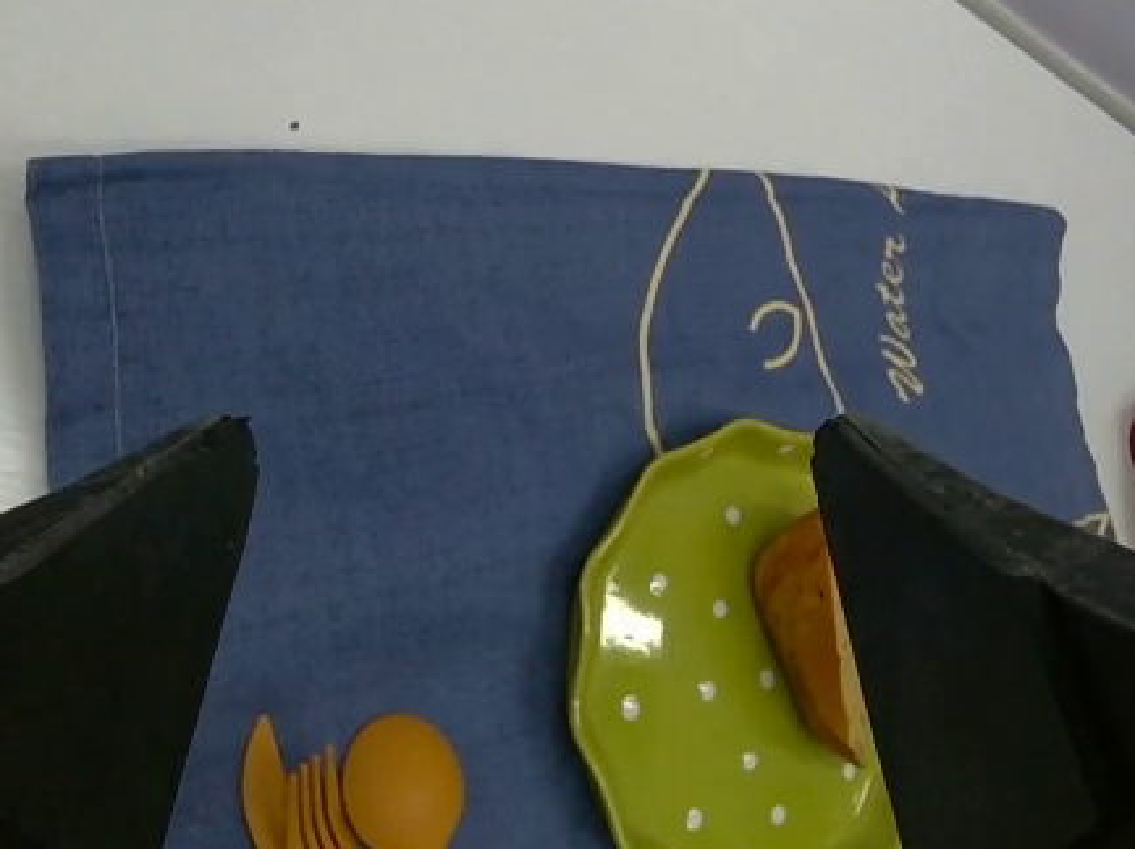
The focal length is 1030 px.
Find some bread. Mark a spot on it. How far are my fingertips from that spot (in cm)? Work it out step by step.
Where the fingertips would meet: at (533, 430), depth ≈ 14.9 cm
Bread: at (795, 590), depth ≈ 40.2 cm
Ahead = object depth − fingertip depth = 40.2 − 14.9 = 25.3 cm
Right of the fingertips ≈ 9.3 cm
Down from the fingertips ≈ 9.1 cm
Total distance = √(ahead² + right² + down²) = √(25.3² + 9.3² + 9.1²) = 28.4 cm
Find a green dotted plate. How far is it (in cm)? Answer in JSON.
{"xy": [732, 808], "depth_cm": 39.5}
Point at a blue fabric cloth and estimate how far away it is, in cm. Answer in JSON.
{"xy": [436, 336], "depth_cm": 37.5}
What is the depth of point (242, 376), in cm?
33.2
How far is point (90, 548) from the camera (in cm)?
10.1
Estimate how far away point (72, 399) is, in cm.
30.3
